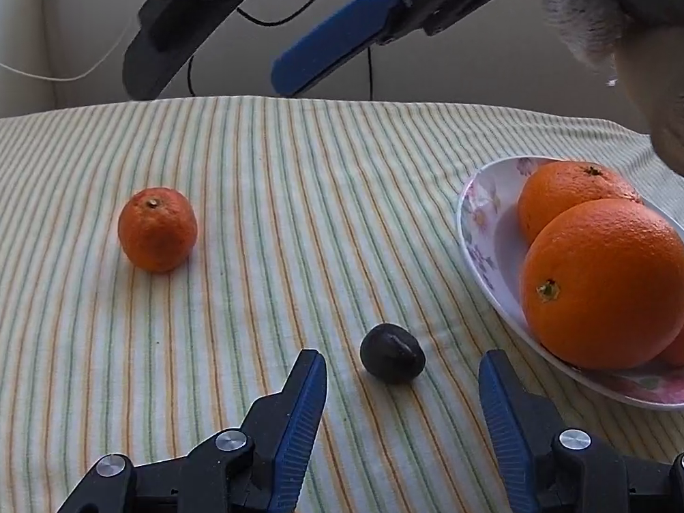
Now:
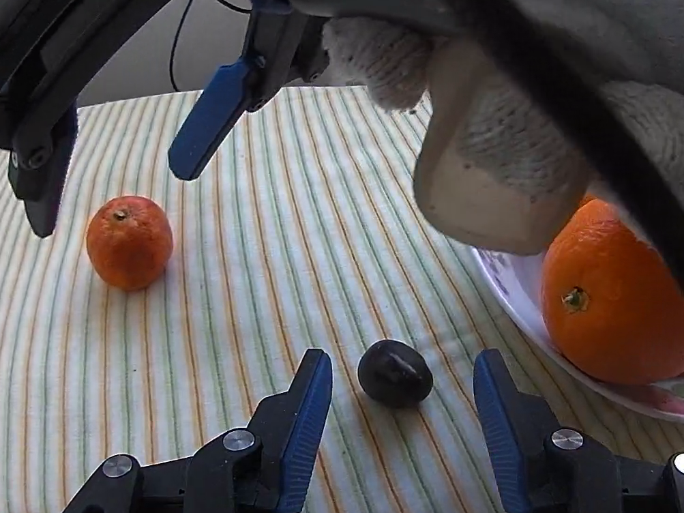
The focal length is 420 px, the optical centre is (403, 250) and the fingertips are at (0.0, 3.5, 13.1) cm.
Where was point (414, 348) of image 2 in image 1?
[410, 333]
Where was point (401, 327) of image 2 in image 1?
[398, 316]
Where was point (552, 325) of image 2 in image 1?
[530, 315]
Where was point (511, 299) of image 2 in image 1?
[497, 295]
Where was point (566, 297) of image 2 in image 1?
[540, 288]
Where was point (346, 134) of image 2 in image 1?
[355, 145]
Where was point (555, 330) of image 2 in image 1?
[533, 320]
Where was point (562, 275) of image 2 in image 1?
[537, 270]
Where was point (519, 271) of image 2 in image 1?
[504, 270]
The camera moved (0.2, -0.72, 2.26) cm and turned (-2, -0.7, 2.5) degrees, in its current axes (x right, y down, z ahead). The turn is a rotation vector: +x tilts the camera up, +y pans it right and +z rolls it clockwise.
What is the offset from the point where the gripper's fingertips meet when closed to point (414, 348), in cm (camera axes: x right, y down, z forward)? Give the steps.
Same point in image 1: (410, 333)
Lens distortion: small
Corrected for the turn = (410, 333) rotated by (2, 0.7, -2.5) degrees = (418, 317)
Parallax in y = 317 − 348 = -31 px
Pixels from centre = 317 − 250 = 67 px
Depth = (focal length × move down − pixels from centre × move ahead) ÷ parallax = (420 × (-0.72) − 67 × 2.26) ÷ (-31) = (-302.4 − 151.42) ÷ (-31) = -453.82 ÷ (-31) = 14.6 cm
Right of the camera = (x − centre x) × depth ÷ focal length = (414 − 403) × 14.6 ÷ 420 = 0.4 cm
Down from the camera = (y − centre y) × depth ÷ focal length = (348 − 250) × 14.6 ÷ 420 = 3.4 cm
From the fingertips = (right, down, depth) − fingertips = (0.4, 3.4, 14.6) − (0.0, 3.5, 13.1) = (0.4, -0.1, 1.5) cm
Would the fingertips close on that exact spot? maybe
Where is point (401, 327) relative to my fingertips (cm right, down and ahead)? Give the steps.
Same point in image 1: (398, 316)
Lens distortion: small
Corrected for the turn = (398, 316) rotated by (2, 0.7, -2.5) degrees = (406, 301)
Parallax in y = 301 − 327 = -26 px
Pixels from centre = 301 − 250 = 51 px
Depth = (focal length × move down − pixels from centre × move ahead) ÷ parallax = (420 × (-0.72) − 51 × 2.26) ÷ (-26) = (-302.4 − 115.26) ÷ (-26) = -417.66 ÷ (-26) = 16.1 cm
Right of the camera = (x − centre x) × depth ÷ focal length = (401 − 403) × 16.1 ÷ 420 = -0.1 cm
Down from the camera = (y − centre y) × depth ÷ focal length = (327 − 250) × 16.1 ÷ 420 = 3.0 cm
From the fingertips = (right, down, depth) − fingertips = (-0.1, 3.0, 16.1) − (0.0, 3.5, 13.1) = (-0.1, -0.5, 3.0) cm
Would the fingertips close on that exact spot? no
